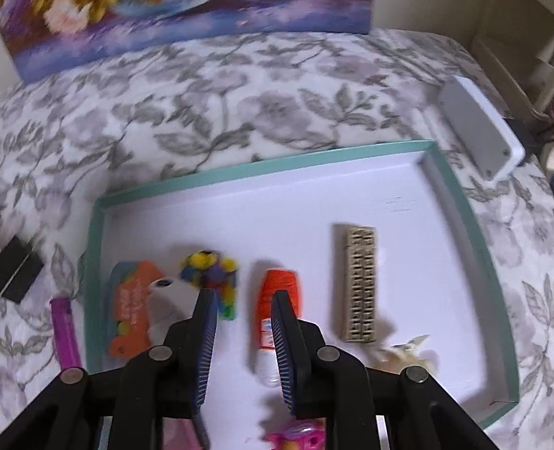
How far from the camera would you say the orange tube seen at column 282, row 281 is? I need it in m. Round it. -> about 0.18 m
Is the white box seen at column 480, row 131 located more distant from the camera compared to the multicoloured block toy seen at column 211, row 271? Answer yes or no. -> yes
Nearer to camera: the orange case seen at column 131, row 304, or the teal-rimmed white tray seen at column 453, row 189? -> the orange case
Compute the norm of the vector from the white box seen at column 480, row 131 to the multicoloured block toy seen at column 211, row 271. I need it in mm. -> about 280 mm
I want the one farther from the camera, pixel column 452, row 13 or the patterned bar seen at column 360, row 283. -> pixel column 452, row 13
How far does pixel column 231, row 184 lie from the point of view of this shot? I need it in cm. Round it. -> about 22 cm
